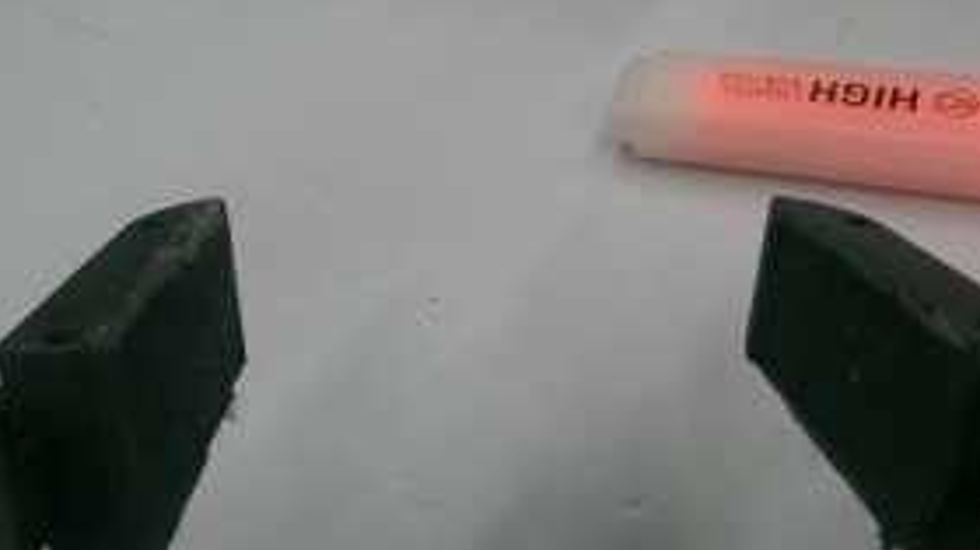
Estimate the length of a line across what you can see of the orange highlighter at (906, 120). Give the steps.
True size ≈ 2.1 cm
Edges: (903, 188), (909, 76)
Size in pixels = √((909 - 903)² + (188 - 76)²) = 112 px
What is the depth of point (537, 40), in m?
0.204
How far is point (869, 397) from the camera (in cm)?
8.5
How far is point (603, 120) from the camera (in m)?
0.179
